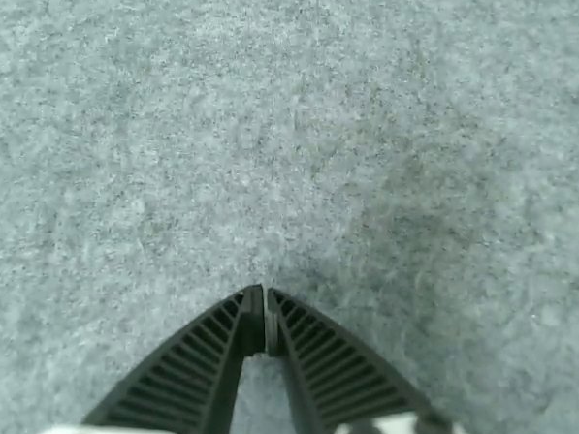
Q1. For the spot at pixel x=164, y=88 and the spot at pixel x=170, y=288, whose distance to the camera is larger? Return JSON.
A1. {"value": "spot at pixel x=164, y=88"}

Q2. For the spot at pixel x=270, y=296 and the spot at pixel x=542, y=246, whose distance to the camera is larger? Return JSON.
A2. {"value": "spot at pixel x=542, y=246"}

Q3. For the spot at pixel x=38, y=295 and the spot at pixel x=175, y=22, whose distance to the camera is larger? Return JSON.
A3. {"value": "spot at pixel x=175, y=22"}

